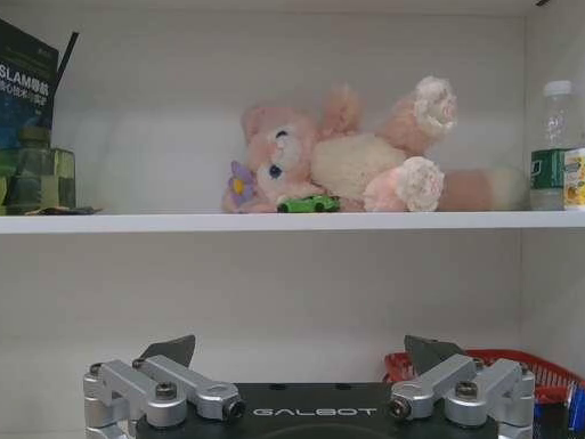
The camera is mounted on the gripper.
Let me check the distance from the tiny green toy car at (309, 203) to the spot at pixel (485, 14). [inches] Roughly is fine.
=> about 18in
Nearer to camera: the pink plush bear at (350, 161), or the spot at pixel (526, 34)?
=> the pink plush bear at (350, 161)
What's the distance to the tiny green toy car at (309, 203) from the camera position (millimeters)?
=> about 560mm
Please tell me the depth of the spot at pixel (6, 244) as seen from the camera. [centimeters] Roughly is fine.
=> about 68cm
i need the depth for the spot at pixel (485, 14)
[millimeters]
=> about 750mm
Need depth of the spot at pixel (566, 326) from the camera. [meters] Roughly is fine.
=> about 0.66m
